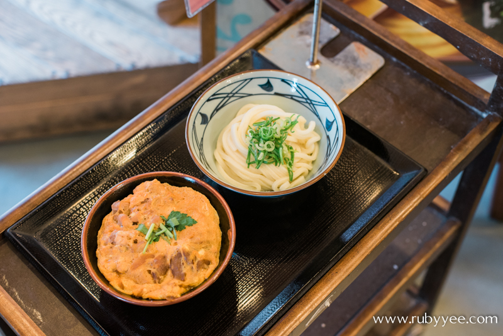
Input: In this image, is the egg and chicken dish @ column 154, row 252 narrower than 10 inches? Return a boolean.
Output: true
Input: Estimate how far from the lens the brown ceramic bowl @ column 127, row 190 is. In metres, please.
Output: It's roughly 0.746 metres from the lens.
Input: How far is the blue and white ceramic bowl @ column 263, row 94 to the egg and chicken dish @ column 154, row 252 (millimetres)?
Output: Just about 240 millimetres.
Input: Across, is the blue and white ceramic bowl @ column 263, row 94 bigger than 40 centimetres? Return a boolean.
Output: false
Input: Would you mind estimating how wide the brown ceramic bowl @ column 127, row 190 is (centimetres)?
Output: Probably around 15.9 centimetres.
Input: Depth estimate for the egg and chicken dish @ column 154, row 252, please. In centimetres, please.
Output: Close to 70.3 centimetres.
